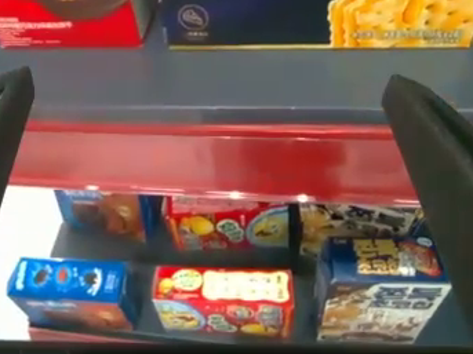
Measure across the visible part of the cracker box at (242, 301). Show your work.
Real size ≈ 14.5 cm
Endpoints: (154, 296), (293, 304)
Size in pixels = √((293 − 154)² + (304 − 296)²) = 139 px
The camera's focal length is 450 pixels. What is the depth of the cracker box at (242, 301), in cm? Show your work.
Depth = focal length × real size ÷ size in pixels = 450 × 14.5 ÷ 139 = 46.9 cm
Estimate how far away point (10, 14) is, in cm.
25.3
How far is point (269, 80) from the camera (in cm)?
22.7
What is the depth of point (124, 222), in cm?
60.0
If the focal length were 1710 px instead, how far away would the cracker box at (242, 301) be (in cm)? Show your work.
Depth = focal length × real size ÷ size in pixels = 1710 × 14.5 ÷ 139 = 178.4 cm
